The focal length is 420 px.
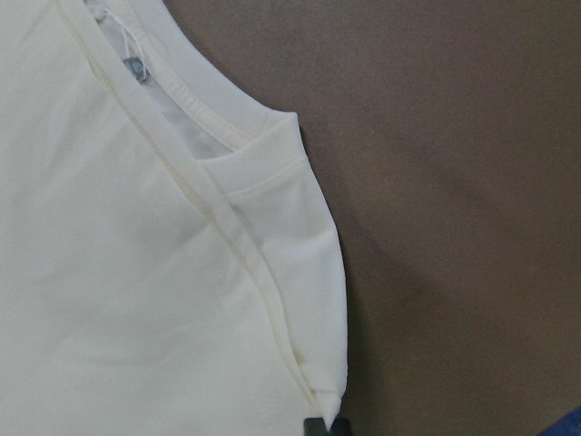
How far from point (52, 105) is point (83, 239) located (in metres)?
0.08

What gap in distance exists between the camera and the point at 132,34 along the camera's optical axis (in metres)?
0.24

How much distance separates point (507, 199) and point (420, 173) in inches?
1.57

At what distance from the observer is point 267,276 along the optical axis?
20.4cm

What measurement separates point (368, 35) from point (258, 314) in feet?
0.49

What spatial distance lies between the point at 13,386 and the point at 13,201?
10.8 cm

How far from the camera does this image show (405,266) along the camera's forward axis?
20.0 centimetres

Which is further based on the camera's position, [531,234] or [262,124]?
[262,124]

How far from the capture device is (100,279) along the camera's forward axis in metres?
0.23

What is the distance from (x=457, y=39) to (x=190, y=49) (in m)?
0.14

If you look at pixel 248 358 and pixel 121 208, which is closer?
pixel 248 358

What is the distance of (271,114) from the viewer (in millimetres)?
218

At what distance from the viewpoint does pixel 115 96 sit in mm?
241

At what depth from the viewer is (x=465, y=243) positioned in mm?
194

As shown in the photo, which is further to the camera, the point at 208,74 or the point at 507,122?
the point at 208,74

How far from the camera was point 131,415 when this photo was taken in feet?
0.73

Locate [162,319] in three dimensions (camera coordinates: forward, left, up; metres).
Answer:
(0.224, 0.069, -0.055)

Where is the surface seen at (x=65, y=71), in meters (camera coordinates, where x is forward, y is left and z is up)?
(0.250, 0.135, 0.087)

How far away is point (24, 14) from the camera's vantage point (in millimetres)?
261

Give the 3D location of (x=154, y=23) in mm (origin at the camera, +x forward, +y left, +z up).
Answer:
(240, 78, 111)

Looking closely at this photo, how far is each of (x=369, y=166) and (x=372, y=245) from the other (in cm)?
3.9
